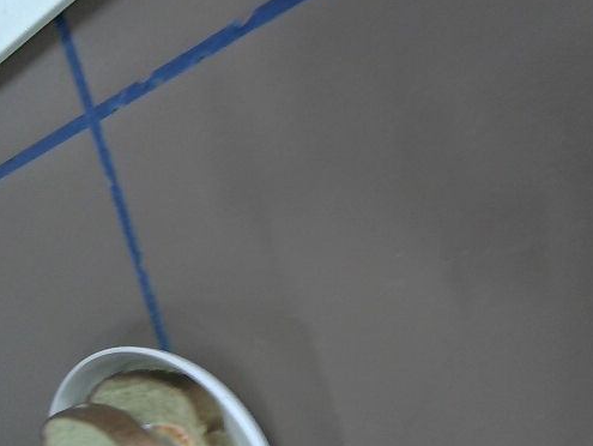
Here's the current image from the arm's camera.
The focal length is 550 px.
How far back from the lens is the point at 52,225 (cm)?
The camera is 41.6 centimetres from the point at 52,225.
Estimate the distance from the camera to the point at 122,148. Give it in cm.
It's about 37.2 centimetres away.
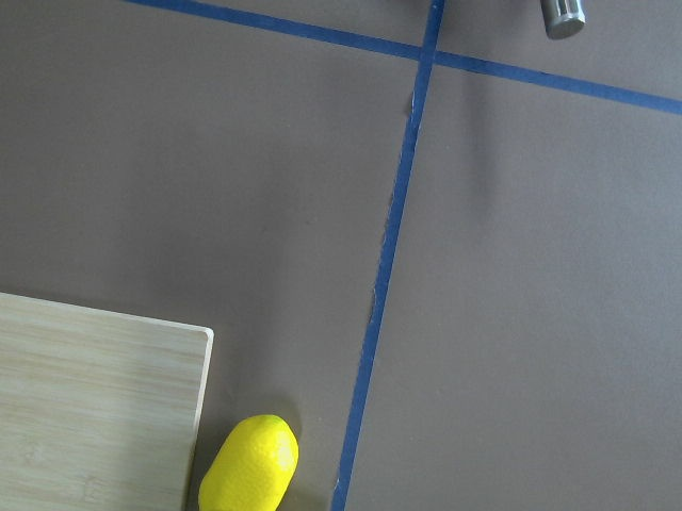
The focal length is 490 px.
How far back from the lens is the point at 655,124 (cm)?
The camera is 37.5 centimetres from the point at 655,124.
Estimate the distance from the camera to the point at 612,423. Give it in cm.
It's about 37.5 centimetres away.
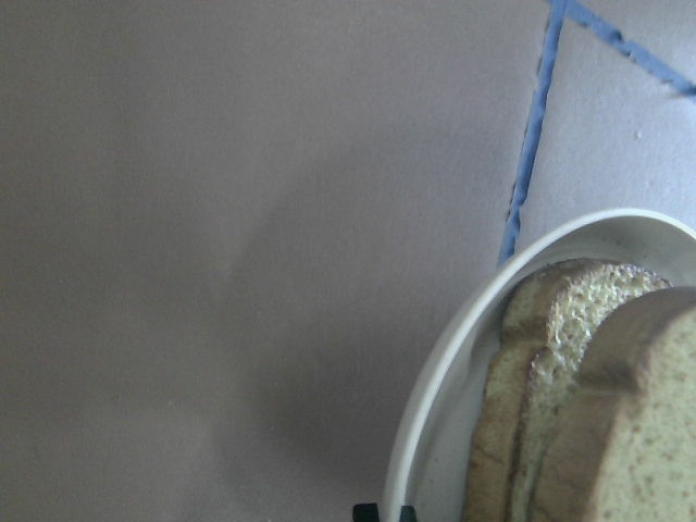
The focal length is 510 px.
How far back from the lens is the point at 500,52 (cm)?
The camera is 23.3 centimetres from the point at 500,52.
Estimate the distance from the camera to the point at 531,410. Give it in cm.
It's about 15.4 centimetres away.
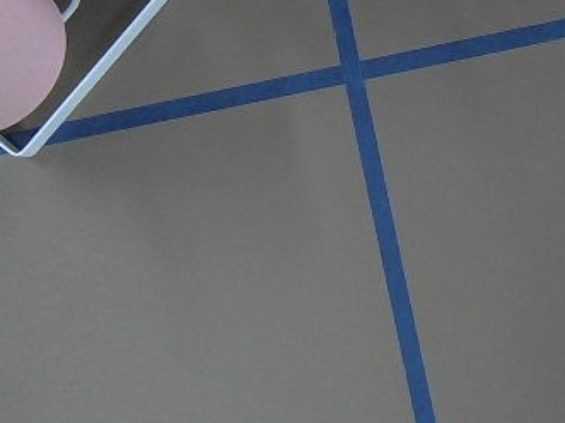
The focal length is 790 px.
How far back from the lens is the point at 523,133 (cm)?
The camera is 39.5 centimetres from the point at 523,133.
Estimate the distance from the camera to the point at 560,178. Give it in cm.
It's about 39.4 centimetres away.
